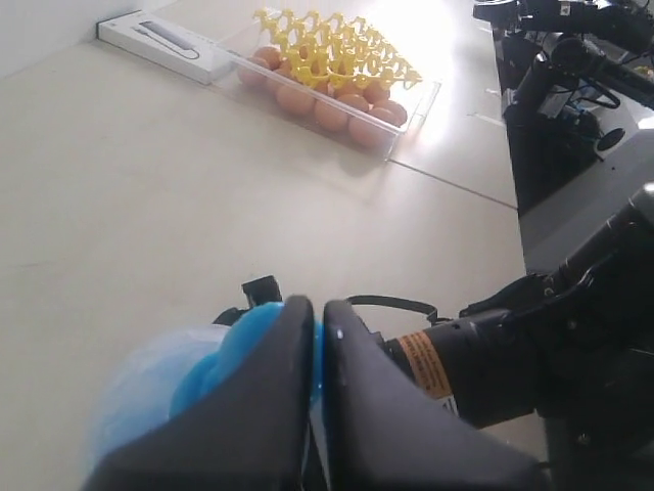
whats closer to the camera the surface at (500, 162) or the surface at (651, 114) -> surface at (500, 162)
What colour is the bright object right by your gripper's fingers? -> Bright blue
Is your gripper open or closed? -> Your gripper is nearly closed, with only a narrow gap between its fingers.
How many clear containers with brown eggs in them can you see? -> There is one clear container with brown eggs in it.
